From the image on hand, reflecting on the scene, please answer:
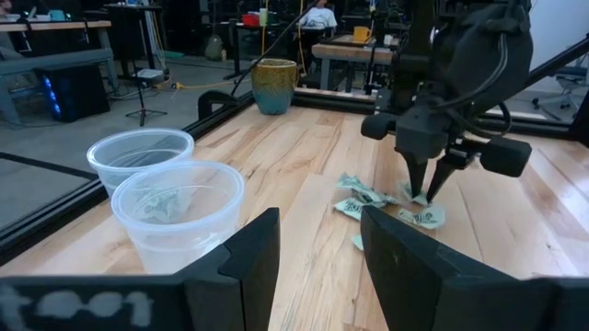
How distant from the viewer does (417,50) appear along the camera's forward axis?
0.578m

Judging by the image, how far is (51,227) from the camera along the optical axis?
31.9cm

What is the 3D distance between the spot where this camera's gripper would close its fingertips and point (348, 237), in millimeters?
238

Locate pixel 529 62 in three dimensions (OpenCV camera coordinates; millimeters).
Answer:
(196, -90, 248)

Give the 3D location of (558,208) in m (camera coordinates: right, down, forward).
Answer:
(0.357, 0.054, 0.402)

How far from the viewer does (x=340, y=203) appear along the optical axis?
0.377 m

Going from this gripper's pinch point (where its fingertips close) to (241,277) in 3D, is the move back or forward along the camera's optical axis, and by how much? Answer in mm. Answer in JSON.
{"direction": "back", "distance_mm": 50}

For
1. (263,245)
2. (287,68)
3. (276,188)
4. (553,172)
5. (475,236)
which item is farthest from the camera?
(287,68)

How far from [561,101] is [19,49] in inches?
232.98

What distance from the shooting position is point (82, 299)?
35mm

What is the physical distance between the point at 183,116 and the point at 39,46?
1.612 meters

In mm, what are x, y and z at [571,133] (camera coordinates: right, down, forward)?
(588, -75, 632)

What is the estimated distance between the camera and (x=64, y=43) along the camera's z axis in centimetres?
314.2

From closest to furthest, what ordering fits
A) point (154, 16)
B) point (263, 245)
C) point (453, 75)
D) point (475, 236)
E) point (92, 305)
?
point (92, 305)
point (263, 245)
point (453, 75)
point (475, 236)
point (154, 16)

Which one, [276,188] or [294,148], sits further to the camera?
[294,148]

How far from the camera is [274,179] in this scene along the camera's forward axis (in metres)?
0.440

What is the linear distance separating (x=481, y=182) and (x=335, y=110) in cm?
38.3

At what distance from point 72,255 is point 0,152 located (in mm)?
2795

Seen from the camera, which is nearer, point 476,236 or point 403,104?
point 476,236

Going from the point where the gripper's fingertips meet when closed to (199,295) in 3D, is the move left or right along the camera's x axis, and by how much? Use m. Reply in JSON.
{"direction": "left", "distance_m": 0.023}

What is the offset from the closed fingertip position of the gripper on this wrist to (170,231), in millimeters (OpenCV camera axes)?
(-98, 25, 98)

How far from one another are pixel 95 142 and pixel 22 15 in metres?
1.739

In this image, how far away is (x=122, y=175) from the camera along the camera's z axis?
0.277 meters

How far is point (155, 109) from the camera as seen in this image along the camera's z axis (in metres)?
3.173

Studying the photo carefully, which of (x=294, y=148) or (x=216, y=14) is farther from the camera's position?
(x=216, y=14)

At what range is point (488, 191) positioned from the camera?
1.422 feet

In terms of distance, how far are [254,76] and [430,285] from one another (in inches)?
26.06
